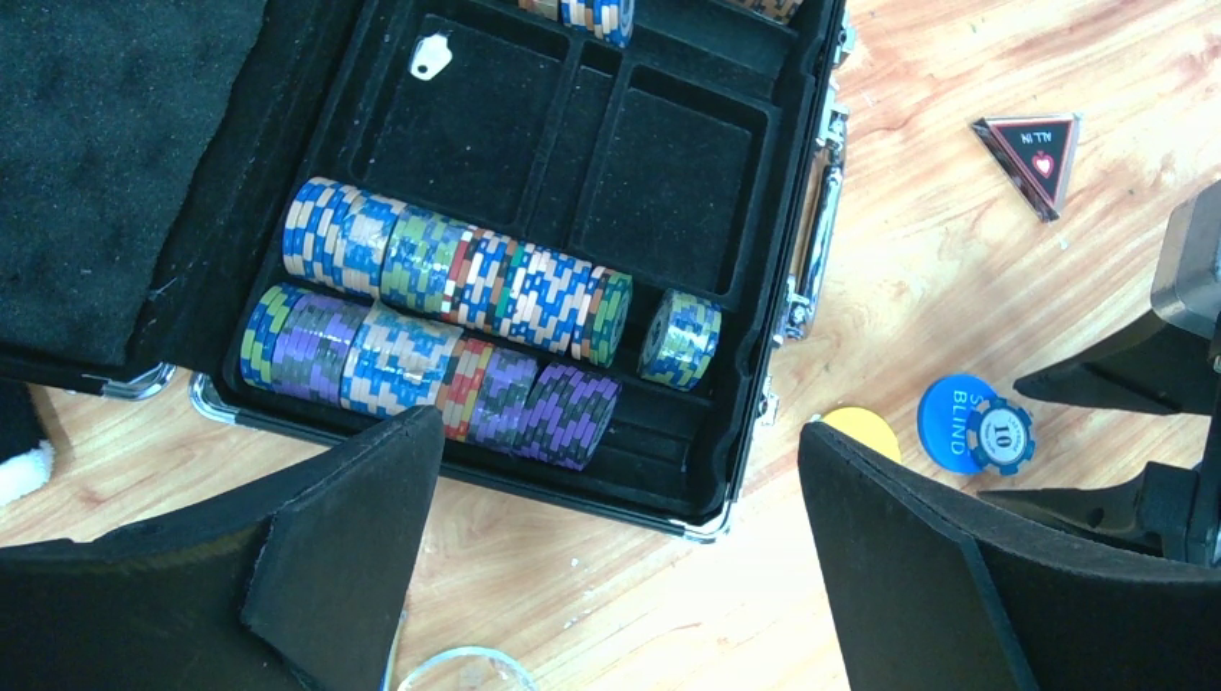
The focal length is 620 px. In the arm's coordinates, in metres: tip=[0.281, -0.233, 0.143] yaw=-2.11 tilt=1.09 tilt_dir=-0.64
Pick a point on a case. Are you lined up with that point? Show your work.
Case: pixel (629, 154)
Going straight down, the gripper lands at: (574, 446)
Offset right in the picture: about 0.025 m
Offset up in the picture: about 0.139 m
Picture right, in the arm's axes = (cos(yaw), sin(yaw)) = (cos(-2.11), sin(-2.11)) = (-0.513, -0.858)
Picture up, in the arm's axes = (-sin(yaw), cos(yaw)) = (0.858, -0.513)
Move = offset right * picture right + offset up * picture up = 0.025 * (-0.513, -0.858) + 0.139 * (0.858, -0.513) = (0.106, -0.093) m
Target = tip + move = (0.281, -0.233) + (0.106, -0.093) = (0.387, -0.326) m
Distance to move = sqrt(0.106^2 + (-0.093)^2) = 0.141 m
Lined up (within 0.02 m)? 0.141 >= 0.02, so no
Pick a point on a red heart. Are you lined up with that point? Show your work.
Red heart: pixel (1044, 161)
Going straight down, the gripper lands at: (574, 446)
Offset right in the picture: about 0.264 m
Offset up in the picture: about 0.167 m
Picture right, in the arm's axes = (cos(yaw), sin(yaw)) = (cos(-2.11), sin(-2.11)) = (-0.513, -0.858)
Picture up, in the arm's axes = (-sin(yaw), cos(yaw)) = (0.858, -0.513)
Move = offset right * picture right + offset up * picture up = 0.264 * (-0.513, -0.858) + 0.167 * (0.858, -0.513) = (0.008, -0.312) m
Target = tip + move = (0.281, -0.233) + (0.008, -0.312) = (0.289, -0.545) m
Distance to move = sqrt(0.008^2 + (-0.312)^2) = 0.312 m
Lined up (within 0.02 m)? 0.312 >= 0.02, so no
